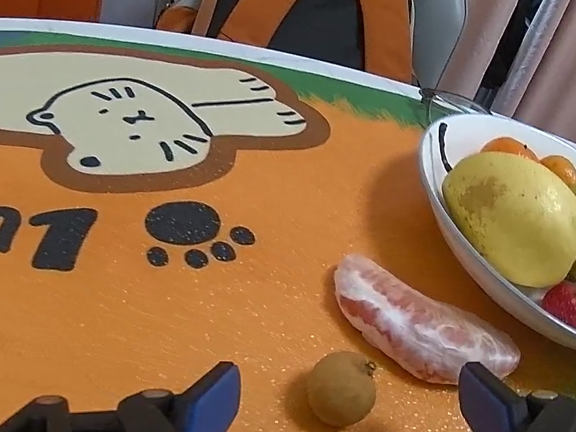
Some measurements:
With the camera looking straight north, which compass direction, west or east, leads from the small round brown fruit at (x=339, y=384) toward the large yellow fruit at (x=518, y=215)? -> east
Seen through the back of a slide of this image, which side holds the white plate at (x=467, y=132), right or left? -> left
